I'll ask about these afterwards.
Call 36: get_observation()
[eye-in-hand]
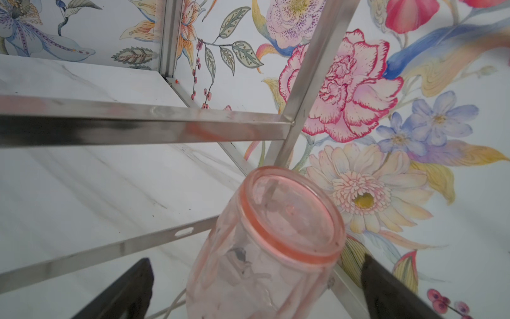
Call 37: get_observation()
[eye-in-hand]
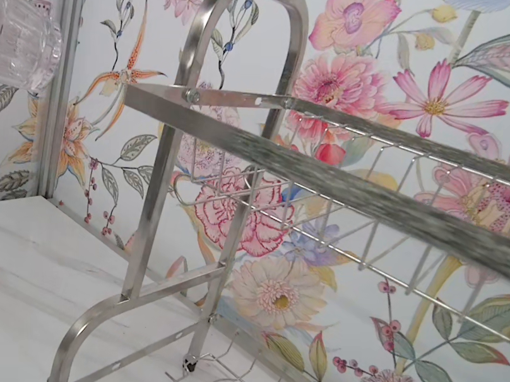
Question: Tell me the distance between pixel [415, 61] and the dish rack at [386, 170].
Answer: about 11.7 cm

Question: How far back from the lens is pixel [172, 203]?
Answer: about 73.6 cm

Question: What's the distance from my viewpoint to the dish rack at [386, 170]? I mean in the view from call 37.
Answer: about 59.5 cm

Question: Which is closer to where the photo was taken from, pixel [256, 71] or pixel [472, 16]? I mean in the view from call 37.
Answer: pixel [472, 16]

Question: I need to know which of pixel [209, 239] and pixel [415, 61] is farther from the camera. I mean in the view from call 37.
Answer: pixel [209, 239]

